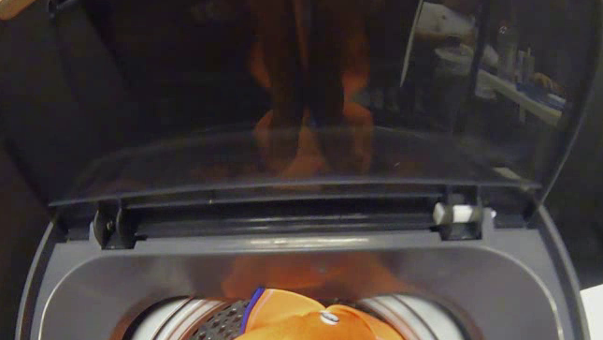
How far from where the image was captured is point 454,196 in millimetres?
190

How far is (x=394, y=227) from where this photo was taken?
19.5 cm

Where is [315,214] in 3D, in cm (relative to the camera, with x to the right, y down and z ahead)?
(1.0, 3.5, 20.7)

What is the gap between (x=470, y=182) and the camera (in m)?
0.19

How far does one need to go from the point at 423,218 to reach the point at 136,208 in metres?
0.22

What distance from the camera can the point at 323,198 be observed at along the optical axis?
203mm

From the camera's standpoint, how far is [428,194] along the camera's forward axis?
19.5 cm

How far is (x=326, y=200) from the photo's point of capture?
0.20 meters

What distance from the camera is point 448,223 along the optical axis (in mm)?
184

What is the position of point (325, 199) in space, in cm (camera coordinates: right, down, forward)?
(1.6, 2.2, 20.4)

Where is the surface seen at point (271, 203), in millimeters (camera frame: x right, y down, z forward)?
(-21, 27, 209)

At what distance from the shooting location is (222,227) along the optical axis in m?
0.21

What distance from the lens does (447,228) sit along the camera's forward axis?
0.18m
